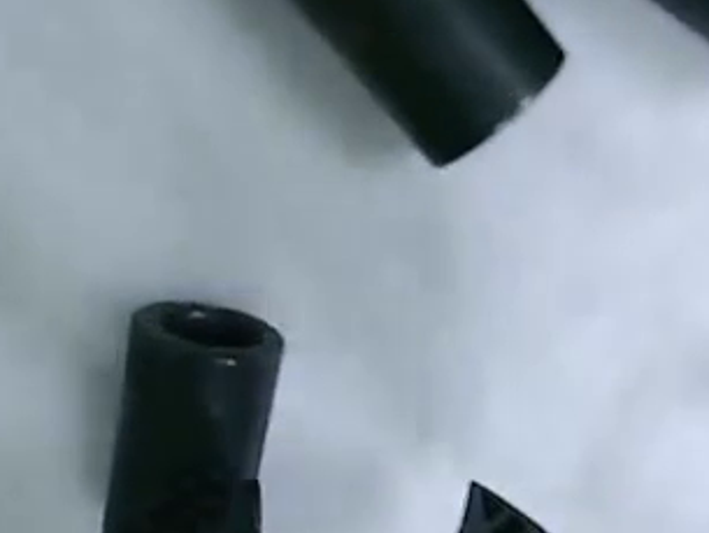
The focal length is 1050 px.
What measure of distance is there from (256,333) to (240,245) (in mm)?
11

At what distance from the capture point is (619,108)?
121 mm

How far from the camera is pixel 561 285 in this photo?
4.96 inches

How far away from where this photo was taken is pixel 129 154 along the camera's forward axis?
12.3 cm

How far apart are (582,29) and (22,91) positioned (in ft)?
0.207

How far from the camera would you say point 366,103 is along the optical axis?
12.1 centimetres

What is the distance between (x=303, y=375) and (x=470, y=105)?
4.2 cm

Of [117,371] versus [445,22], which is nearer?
[445,22]

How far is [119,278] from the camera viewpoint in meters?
0.126

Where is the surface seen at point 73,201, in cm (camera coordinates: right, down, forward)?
(-3.3, -0.8, 12.4)

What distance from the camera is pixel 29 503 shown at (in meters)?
0.134

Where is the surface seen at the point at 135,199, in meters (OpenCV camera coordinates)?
(-0.026, -0.008, 0.124)

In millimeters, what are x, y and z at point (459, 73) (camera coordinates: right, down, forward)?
(10, -19, 104)

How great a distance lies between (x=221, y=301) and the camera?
0.127 m

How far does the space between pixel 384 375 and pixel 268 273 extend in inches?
0.76

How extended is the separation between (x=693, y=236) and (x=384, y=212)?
0.036m

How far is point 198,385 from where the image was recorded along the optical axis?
0.113m

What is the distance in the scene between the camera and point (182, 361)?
0.367ft

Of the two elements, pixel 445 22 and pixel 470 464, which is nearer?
pixel 445 22

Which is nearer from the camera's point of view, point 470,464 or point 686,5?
point 686,5
